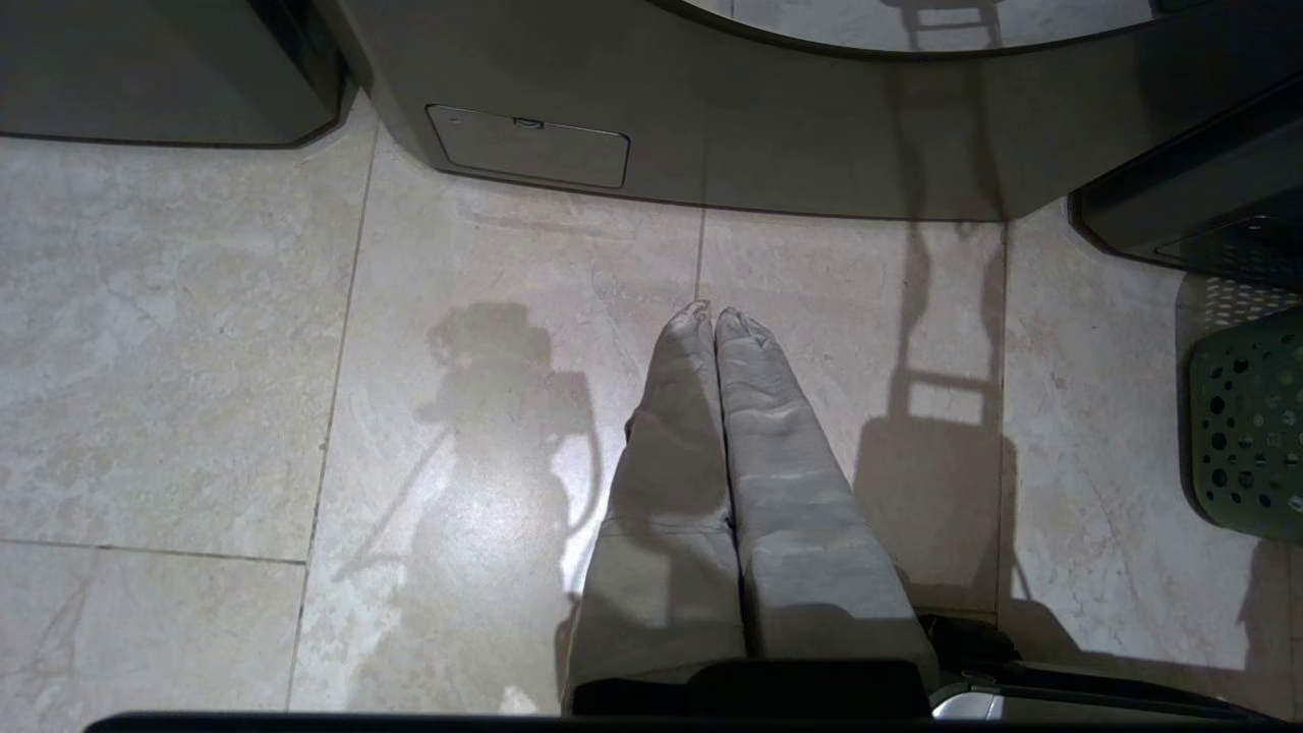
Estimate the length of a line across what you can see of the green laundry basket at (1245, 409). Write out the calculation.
True size ≈ 20.3 cm
Endpoints: (1245, 324), (1245, 532)
Apparent size = 532 − 324 = 208 px
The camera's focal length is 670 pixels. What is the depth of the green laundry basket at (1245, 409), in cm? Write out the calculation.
Depth = focal length × true size ÷ apparent size = 670 × 20.3 ÷ 208 = 65.4 cm
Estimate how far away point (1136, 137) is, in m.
0.516
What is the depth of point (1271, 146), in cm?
51.2
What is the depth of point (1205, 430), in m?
0.673
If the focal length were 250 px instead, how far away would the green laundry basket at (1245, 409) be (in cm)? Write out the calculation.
Depth = focal length × true size ÷ apparent size = 250 × 20.3 ÷ 208 = 24.4 cm
